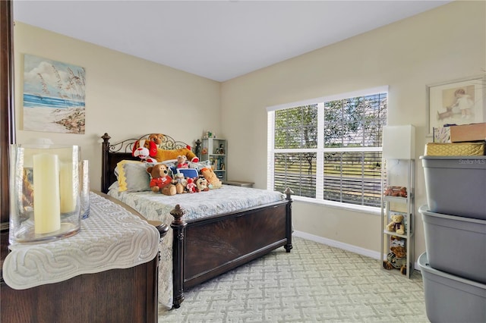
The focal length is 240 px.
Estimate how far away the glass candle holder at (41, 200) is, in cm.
55.5
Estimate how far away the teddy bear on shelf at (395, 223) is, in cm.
252.9
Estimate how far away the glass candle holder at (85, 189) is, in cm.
80.8
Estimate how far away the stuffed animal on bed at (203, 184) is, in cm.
302.3
